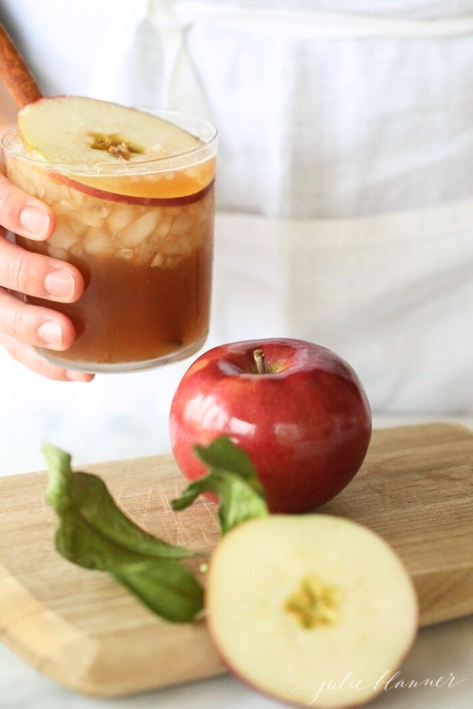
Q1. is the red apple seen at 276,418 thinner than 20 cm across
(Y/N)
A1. Y

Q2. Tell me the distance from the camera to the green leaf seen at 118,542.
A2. It's about 46.2 cm away.

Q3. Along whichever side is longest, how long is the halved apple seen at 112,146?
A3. Somewhere around 8.0 cm.

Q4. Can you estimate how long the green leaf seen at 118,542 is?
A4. Around 7.6 cm, longest side.

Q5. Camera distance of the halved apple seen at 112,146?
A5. Around 52.8 cm.

